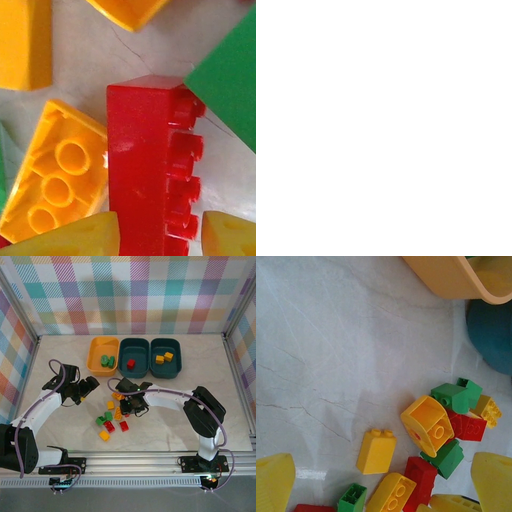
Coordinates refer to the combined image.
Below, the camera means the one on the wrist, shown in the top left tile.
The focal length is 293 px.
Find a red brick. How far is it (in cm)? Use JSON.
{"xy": [141, 168], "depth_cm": 8.8}
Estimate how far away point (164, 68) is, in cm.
11.0
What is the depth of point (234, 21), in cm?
10.0
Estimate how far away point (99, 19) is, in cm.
11.1
